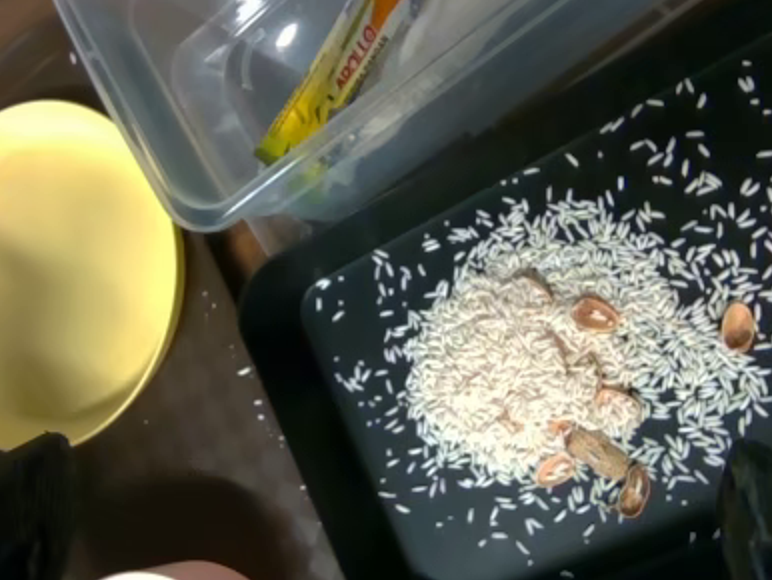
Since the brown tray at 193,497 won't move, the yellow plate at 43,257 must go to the right in the image to meet it.
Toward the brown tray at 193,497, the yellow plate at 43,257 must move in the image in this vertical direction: down.
